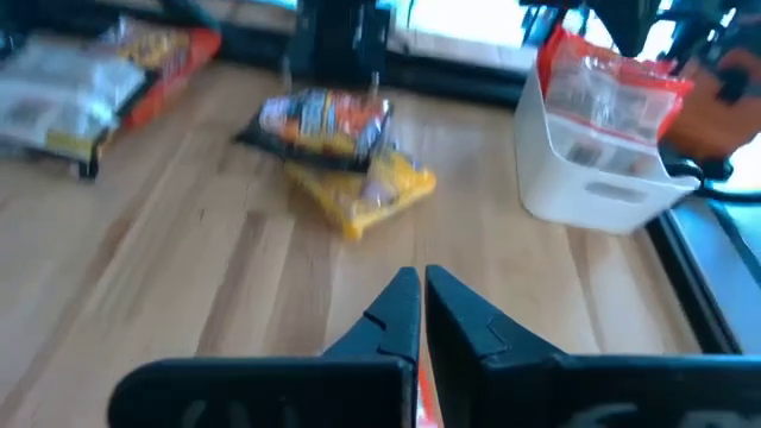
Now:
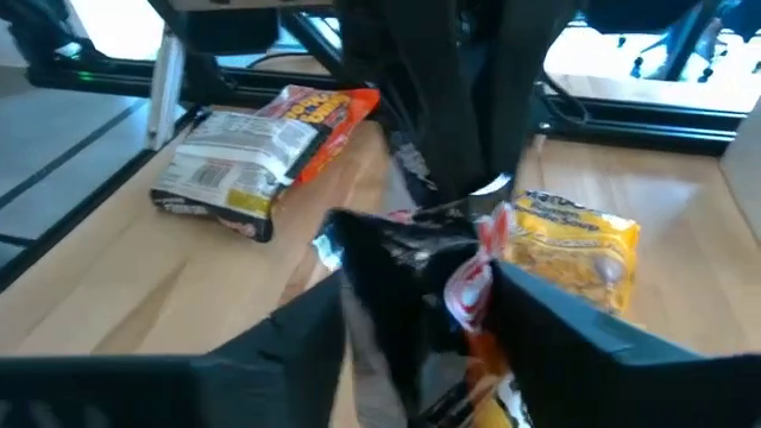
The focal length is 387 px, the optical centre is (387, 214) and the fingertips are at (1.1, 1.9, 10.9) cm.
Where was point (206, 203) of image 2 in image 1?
[23, 141]
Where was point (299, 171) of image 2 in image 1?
[129, 114]
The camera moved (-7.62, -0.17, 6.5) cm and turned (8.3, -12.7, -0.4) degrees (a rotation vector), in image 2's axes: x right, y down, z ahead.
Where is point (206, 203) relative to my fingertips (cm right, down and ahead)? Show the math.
In image 1: (23, 141)
Lens distortion: too large to triangulate
Depth by eye ≈ 32.0 cm
Right of the camera = (x − centre x) × depth / focal length = (206 − 387) × 32.0 / 387 = -15.0 cm
Down from the camera = (y − centre y) × depth / focal length = (203 − 214) × 32.0 / 387 = -0.9 cm
Offset = (right, down, depth) − fingertips = (-15.0, -0.9, 32.0) − (1.1, 1.9, 10.9) = (-16.1, -2.8, 21.1) cm
Would closing now pinch that exact spot? no
